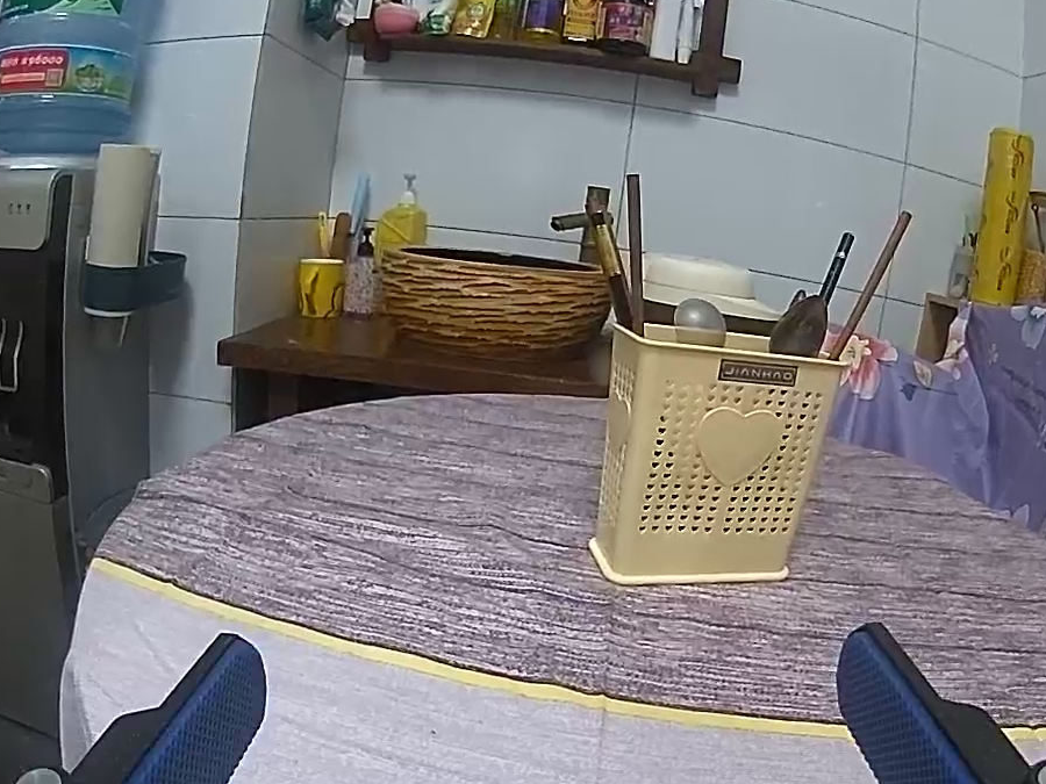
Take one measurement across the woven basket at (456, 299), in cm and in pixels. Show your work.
True size ≈ 14.0 cm
Edges: (489, 349), (497, 253)
Size in the image = √((497 - 489)² + (349 - 253)²) = 96 px
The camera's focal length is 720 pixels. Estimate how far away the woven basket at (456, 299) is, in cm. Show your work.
Depth = focal length × true size / size in the image = 720 × 14.0 / 96 = 105.0 cm
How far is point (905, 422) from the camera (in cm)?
93.7
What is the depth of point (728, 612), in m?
0.417
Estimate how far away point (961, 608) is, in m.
0.438
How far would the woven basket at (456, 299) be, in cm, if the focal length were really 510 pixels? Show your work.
Depth = focal length × true size / size in the image = 510 × 14.0 / 96 = 74.4 cm
